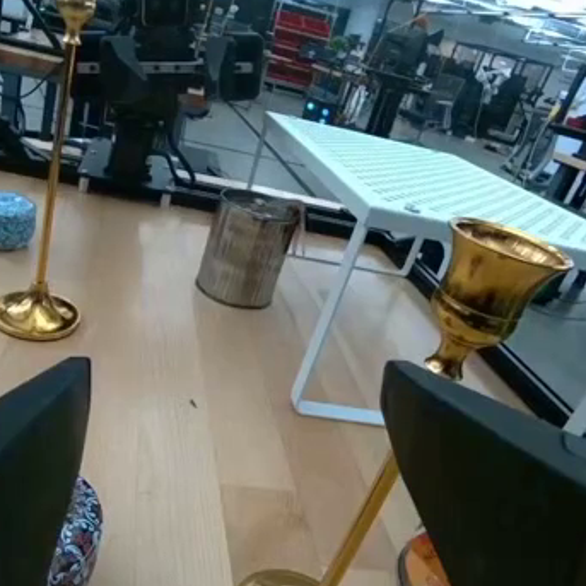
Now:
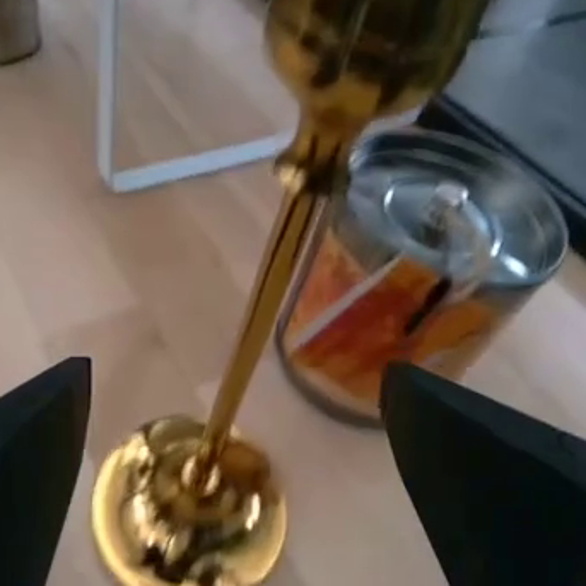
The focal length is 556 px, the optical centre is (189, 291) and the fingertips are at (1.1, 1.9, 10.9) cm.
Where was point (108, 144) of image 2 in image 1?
[304, 380]
